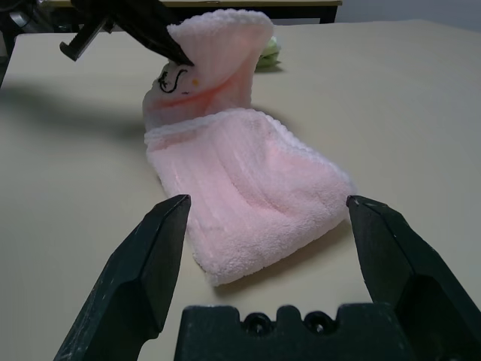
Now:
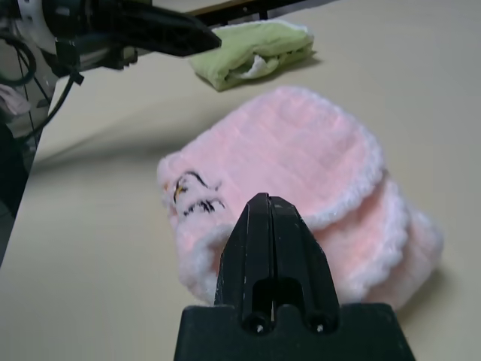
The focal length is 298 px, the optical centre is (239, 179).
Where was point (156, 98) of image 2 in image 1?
[131, 70]
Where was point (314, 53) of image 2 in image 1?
[278, 62]
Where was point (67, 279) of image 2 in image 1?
[42, 199]
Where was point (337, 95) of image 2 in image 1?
[293, 98]
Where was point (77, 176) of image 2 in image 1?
[49, 121]
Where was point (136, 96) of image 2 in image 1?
[110, 64]
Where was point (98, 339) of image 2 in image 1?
[74, 243]
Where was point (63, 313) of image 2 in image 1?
[39, 223]
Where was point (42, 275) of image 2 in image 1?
[16, 194]
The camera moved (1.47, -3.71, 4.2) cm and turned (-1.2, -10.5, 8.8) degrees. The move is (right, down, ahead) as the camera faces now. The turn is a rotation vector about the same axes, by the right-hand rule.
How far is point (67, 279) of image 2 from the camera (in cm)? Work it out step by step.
Same point in image 1: (42, 199)
Lens distortion: small
With the camera's turn undone = (42, 199) rotated by (1.2, 10.5, -8.8) degrees = (117, 214)
Shift in y = 214 - 279 = -65 px
Pixels from centre = 214 - 179 = 35 px
Depth = (focal length * move down - pixels from centre * move ahead) / shift = (298 * (-3.71) - 35 * 4.2) / (-65) = (-1105.58 - 147) / (-65) = -1252.58 / (-65) = 19.3 cm
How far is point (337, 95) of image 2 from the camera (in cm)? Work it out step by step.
Same point in image 1: (293, 98)
Lens distortion: small
With the camera's turn undone = (293, 98) rotated by (1.2, 10.5, -8.8) degrees = (338, 75)
Shift in y = 75 - 95 = -20 px
Pixels from centre = 75 - 179 = -104 px
Depth = (focal length * move down - pixels from centre * move ahead) / shift = (298 * (-3.71) - (-104) * 4.2) / (-20) = (-1105.58 - (-436.8)) / (-20) = -668.78 / (-20) = 33.4 cm
